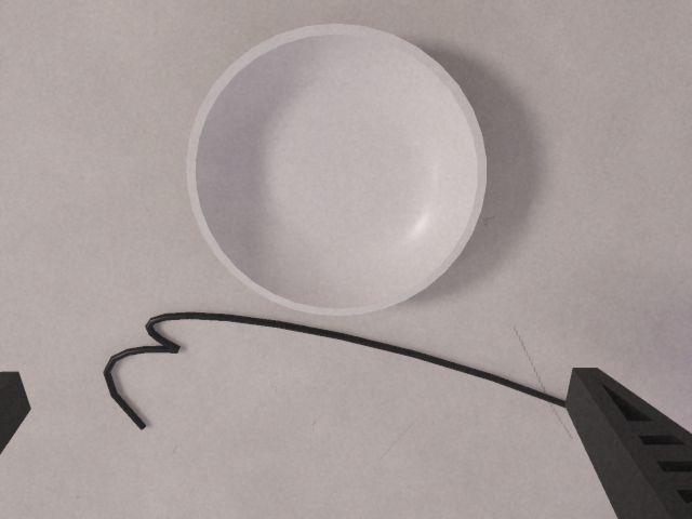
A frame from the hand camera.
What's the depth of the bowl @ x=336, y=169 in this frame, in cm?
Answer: 20.0 centimeters
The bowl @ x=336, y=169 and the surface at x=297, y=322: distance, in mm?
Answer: 69 millimeters
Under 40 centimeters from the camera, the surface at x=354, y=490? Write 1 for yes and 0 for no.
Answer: 1
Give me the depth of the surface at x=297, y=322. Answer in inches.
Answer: 9.1 inches
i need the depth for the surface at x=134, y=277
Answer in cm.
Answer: 22.3 centimeters
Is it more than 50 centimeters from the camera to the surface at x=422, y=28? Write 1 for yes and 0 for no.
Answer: 0
